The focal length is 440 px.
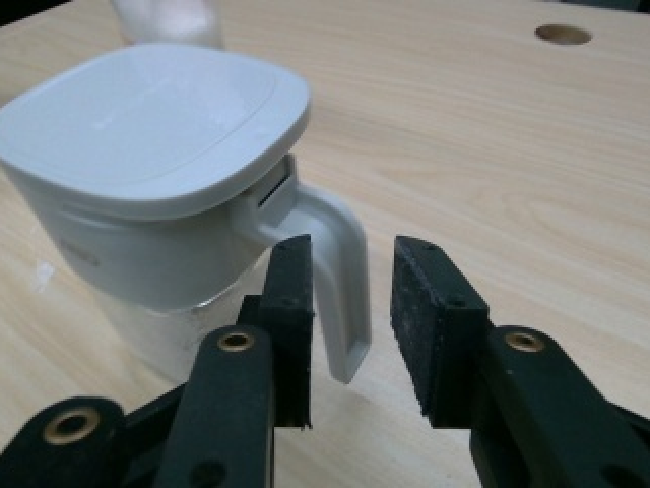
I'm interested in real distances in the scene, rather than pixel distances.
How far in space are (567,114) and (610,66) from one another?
9.6 cm

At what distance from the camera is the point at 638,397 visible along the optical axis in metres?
0.18

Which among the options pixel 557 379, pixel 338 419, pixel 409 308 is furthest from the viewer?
pixel 338 419

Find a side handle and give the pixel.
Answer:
[340, 279]

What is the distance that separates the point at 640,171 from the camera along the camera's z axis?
0.28 meters

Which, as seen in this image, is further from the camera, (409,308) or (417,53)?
(417,53)

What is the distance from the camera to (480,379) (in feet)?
0.24

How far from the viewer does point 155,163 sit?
0.375ft

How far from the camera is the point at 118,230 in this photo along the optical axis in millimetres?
114

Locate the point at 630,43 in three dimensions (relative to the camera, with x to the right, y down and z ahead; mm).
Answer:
(274, -180, 400)

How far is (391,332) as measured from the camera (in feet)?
0.67

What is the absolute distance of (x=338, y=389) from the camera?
185 mm

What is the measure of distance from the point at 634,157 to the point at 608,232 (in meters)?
0.08

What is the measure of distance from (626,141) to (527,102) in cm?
7.3

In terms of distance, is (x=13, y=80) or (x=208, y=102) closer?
(x=208, y=102)

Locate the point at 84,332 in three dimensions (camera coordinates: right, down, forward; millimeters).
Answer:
(-116, 42, 208)

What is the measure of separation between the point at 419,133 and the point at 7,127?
25.1 cm

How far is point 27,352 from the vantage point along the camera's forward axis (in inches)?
7.93
